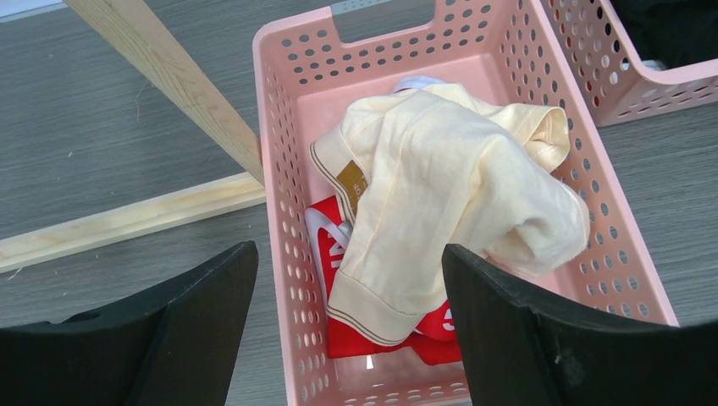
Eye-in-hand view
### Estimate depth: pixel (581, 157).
Looks like 9 inches.

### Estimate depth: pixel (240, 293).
Looks like 5 inches.

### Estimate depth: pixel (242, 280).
Looks like 5 inches.

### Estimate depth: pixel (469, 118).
Looks like 8 inches.

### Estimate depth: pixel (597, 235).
Looks like 9 inches.

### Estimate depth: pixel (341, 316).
Looks like 10 inches.

